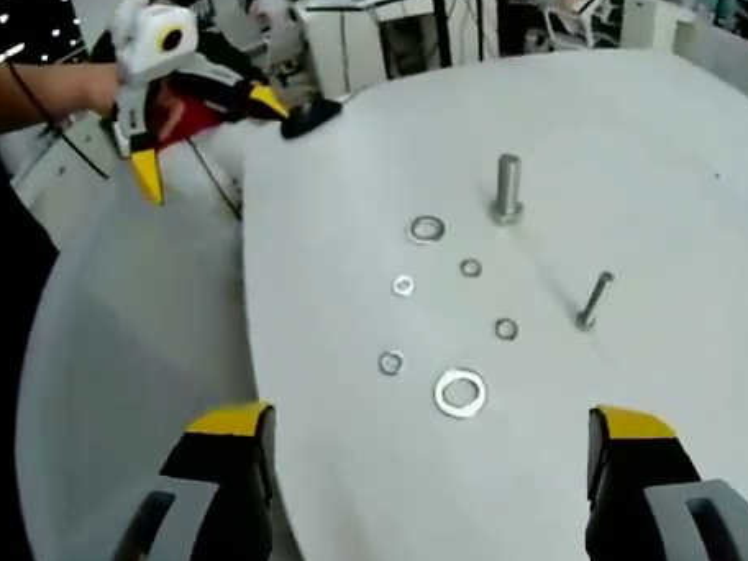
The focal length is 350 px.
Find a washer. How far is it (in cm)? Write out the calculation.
Pixel: (456, 374)
Edges: (433, 394), (486, 394)
Apparent span = 486 - 433 = 53 px
Real span ≈ 3.5 cm
Depth = focal length · real span / apparent span = 350 · 3.5 / 53 = 23.1 cm
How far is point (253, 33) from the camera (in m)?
2.34
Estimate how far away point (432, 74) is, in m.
0.59
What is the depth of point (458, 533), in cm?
15.8
